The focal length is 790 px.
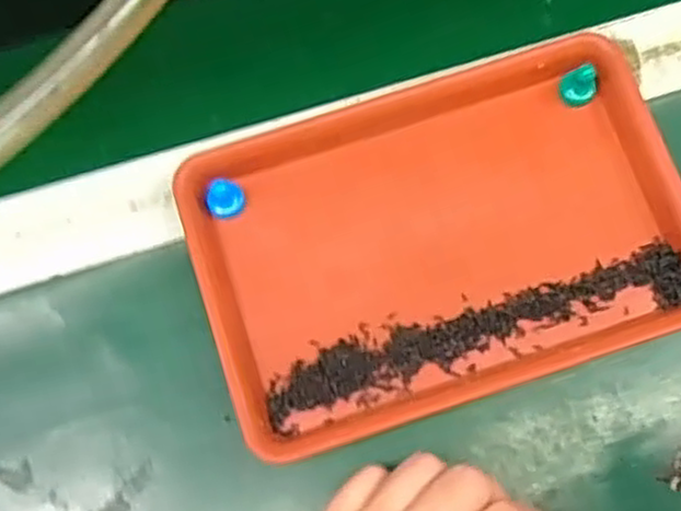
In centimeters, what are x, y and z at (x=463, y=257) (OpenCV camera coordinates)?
(6.2, 0.1, 39.5)

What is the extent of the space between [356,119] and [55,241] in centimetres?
16.7

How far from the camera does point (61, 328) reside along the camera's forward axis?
39.8cm

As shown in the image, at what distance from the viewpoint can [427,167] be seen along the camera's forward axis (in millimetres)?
408

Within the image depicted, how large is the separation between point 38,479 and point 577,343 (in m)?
0.267

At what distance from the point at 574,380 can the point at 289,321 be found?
0.463 ft

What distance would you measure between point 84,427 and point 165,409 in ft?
0.130

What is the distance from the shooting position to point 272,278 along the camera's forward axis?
397 millimetres

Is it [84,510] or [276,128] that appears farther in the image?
[276,128]

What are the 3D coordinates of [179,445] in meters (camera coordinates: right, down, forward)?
(-0.078, 0.092, 0.383)

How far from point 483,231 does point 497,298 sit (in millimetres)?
35

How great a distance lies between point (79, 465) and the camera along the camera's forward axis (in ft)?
1.252

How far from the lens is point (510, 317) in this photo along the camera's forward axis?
1.273 feet

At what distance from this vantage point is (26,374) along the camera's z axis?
15.43 inches

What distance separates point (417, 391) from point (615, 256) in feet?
0.394

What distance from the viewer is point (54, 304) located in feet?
1.316

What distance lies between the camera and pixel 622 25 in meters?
0.433

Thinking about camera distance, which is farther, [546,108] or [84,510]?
[546,108]

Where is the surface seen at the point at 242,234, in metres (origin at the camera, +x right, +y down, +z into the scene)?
(-0.049, -0.010, 0.400)

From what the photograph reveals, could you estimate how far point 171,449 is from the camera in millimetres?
382
